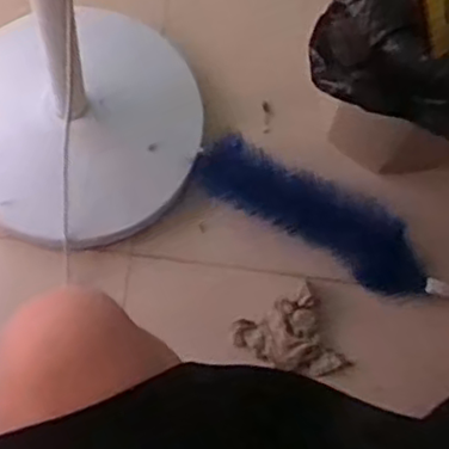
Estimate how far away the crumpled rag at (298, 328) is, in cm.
95.2
